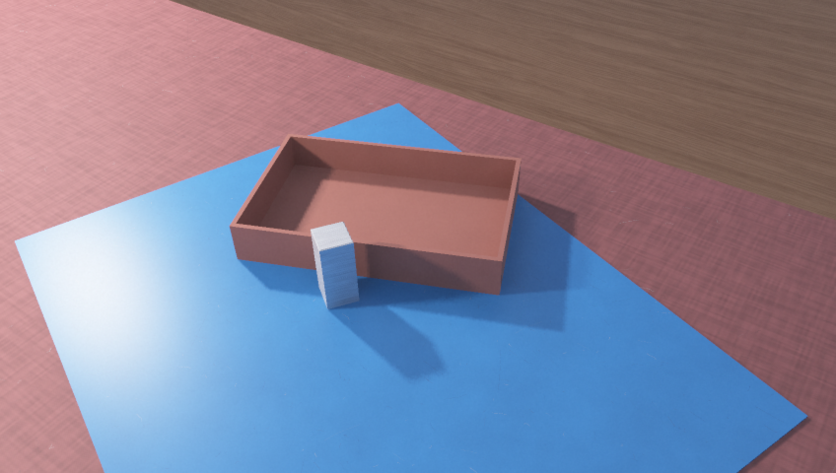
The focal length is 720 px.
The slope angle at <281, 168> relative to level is 90°.
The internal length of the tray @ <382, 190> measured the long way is 235 millimetres.
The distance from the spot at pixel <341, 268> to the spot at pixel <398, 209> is 138 millimetres.
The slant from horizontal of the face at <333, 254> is 90°.
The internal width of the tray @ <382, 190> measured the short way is 144 millimetres.
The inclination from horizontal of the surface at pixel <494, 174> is 90°.
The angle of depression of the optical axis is 41°.
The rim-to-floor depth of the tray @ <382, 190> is 36 millimetres.
